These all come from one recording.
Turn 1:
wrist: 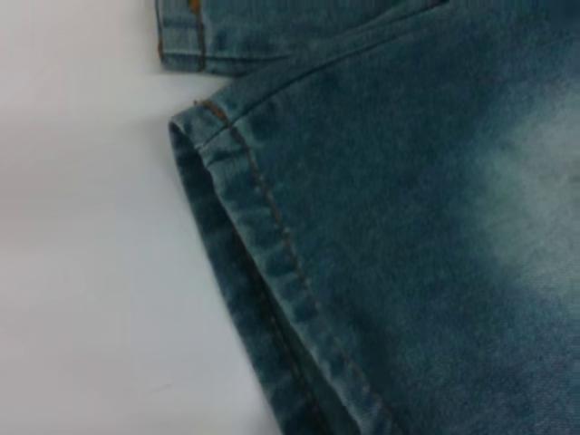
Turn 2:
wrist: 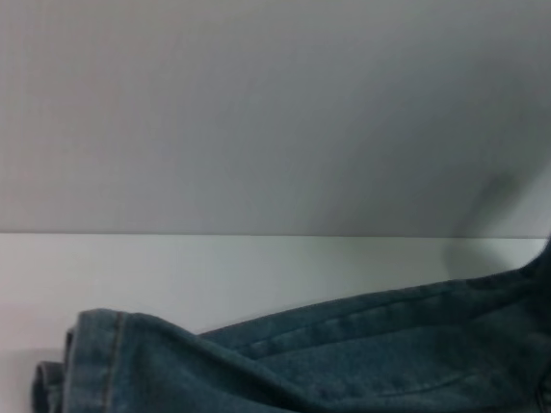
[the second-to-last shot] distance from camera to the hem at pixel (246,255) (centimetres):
21.0
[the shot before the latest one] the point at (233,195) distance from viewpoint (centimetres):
21.0
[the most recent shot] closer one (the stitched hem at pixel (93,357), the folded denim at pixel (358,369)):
stitched hem
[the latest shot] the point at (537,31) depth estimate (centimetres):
34.6
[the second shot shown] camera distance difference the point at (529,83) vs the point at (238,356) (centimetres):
11.7
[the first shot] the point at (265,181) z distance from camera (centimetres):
21.1
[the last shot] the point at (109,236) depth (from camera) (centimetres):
35.5
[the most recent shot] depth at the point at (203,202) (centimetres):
36.0
